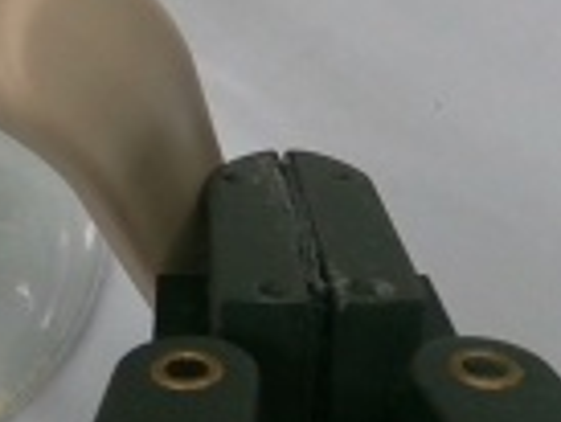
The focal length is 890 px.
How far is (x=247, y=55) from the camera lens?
0.580ft

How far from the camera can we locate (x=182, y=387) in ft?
0.215

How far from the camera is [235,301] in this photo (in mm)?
72

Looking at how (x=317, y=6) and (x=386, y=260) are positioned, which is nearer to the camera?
(x=386, y=260)

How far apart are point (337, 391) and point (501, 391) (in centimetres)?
1.3

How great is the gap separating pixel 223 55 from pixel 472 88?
0.049m

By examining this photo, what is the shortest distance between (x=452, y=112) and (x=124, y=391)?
0.115 metres

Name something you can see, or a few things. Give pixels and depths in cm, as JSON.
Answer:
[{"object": "beige strap", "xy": [92, 79], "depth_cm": 7.2}]

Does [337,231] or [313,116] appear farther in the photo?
[313,116]

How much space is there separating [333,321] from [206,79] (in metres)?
0.110

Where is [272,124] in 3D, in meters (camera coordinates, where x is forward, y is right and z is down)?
(0.168, -0.002, -0.016)

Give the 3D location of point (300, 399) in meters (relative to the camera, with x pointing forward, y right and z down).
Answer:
(0.073, 0.002, 0.015)

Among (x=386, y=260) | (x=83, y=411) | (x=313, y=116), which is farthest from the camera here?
(x=313, y=116)

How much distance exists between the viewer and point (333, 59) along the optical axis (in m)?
0.175

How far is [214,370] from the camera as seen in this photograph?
2.65 inches

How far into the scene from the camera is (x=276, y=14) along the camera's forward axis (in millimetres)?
182

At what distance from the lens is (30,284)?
0.501ft

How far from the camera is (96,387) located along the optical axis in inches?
5.71
